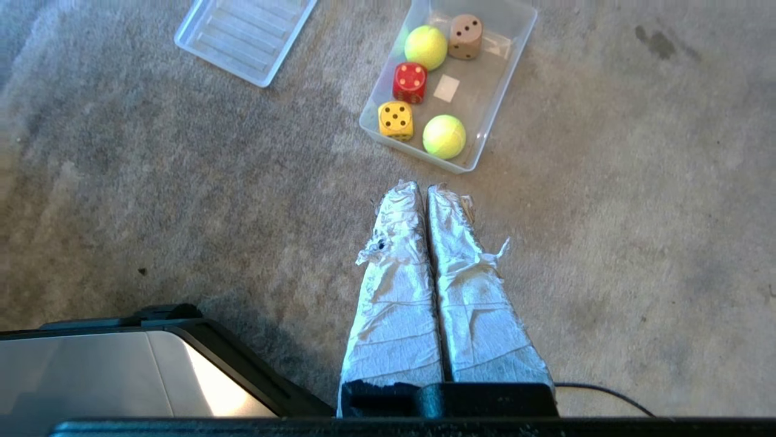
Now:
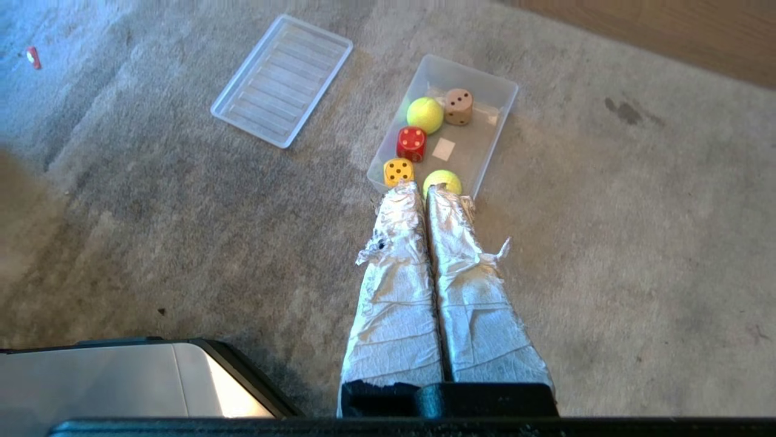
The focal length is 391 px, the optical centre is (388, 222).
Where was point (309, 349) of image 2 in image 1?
[302, 310]
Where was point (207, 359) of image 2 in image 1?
[186, 348]
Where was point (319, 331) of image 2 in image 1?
[311, 291]
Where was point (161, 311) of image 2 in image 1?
[141, 271]
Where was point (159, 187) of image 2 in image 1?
[124, 133]
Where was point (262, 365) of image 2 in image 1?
[253, 326]
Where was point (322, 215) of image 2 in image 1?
[310, 165]
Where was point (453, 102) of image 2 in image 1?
[460, 32]
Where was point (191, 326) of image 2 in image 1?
[175, 286]
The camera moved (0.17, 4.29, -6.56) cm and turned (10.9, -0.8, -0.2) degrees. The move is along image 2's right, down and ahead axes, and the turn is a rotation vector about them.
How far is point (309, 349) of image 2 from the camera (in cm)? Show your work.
In image 1: (302, 310)
Lens distortion: small
Without the rotation = (302, 310) rotated by (-10.9, 0.8, 0.2) degrees = (302, 392)
Disparity in y = 392 − 349 = 43 px
Pixels from centre = 392 − 222 = 170 px
Depth = (focal length × move down − pixels from centre × move ahead) ÷ disparity = (391 × 4.29 − 170 × (-6.56)) ÷ 43 = (1677.39 − (-1115.2)) ÷ 43 = 2792.59 ÷ 43 = 64.9 cm
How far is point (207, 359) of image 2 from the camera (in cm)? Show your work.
In image 1: (186, 348)
Lens distortion: small
Without the rotation = (186, 348) rotated by (-10.9, 0.8, 0.2) degrees = (175, 434)
Disparity in y = 434 − 359 = 75 px
Pixels from centre = 434 − 222 = 212 px
Depth = (focal length × move down − pixels from centre × move ahead) ÷ disparity = (391 × 4.29 − 212 × (-6.56)) ÷ 75 = (1677.39 − (-1390.72)) ÷ 75 = 3068.11 ÷ 75 = 40.9 cm
